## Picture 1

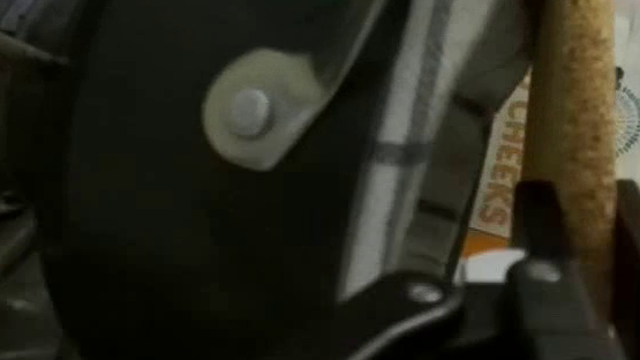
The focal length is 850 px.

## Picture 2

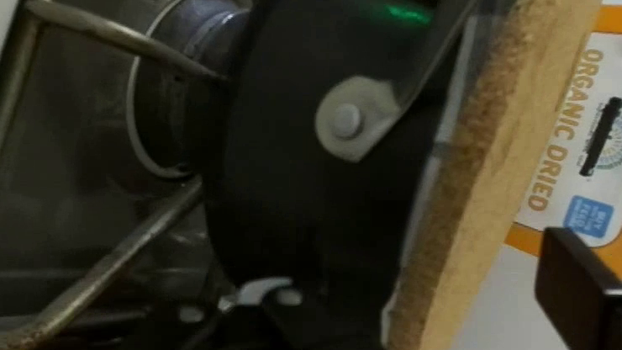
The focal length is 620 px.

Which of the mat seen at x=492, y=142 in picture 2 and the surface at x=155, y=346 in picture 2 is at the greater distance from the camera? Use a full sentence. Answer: Between the mat seen at x=492, y=142 in picture 2 and the surface at x=155, y=346 in picture 2, the greater distance from the camera belongs to the mat seen at x=492, y=142 in picture 2.
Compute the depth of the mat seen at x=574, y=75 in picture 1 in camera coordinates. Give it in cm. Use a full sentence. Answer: The mat seen at x=574, y=75 in picture 1 has a depth from the camera of 14.8 cm.
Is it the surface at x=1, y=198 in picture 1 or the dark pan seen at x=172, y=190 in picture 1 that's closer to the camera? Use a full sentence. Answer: Between the surface at x=1, y=198 in picture 1 and the dark pan seen at x=172, y=190 in picture 1, the lens is nearest to the dark pan seen at x=172, y=190 in picture 1.
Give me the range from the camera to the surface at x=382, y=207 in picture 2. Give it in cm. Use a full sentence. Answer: The z-distance from the camera to the surface at x=382, y=207 in picture 2 is 18.5 cm.
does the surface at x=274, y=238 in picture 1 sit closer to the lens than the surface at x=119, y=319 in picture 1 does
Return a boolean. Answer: True
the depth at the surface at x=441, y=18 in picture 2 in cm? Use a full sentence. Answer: From the lens, the surface at x=441, y=18 in picture 2 is about 16.2 cm away.
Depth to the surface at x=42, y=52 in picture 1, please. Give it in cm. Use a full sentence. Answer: From the look of it, the surface at x=42, y=52 in picture 1 is 21.3 cm from the camera.
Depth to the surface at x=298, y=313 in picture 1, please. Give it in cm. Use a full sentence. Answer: The camera sees the surface at x=298, y=313 in picture 1 at a depth of 18.4 cm.
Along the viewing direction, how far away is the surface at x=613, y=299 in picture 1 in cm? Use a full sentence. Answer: The camera is separated from the surface at x=613, y=299 in picture 1 by 14.5 cm.
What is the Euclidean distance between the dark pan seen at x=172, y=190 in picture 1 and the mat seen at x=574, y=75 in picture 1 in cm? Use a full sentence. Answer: The dark pan seen at x=172, y=190 in picture 1 and the mat seen at x=574, y=75 in picture 1 sit about 9.1 cm from each other.
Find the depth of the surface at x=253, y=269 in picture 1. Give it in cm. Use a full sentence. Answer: The distance from the camera to the surface at x=253, y=269 in picture 1 is 18.6 cm.
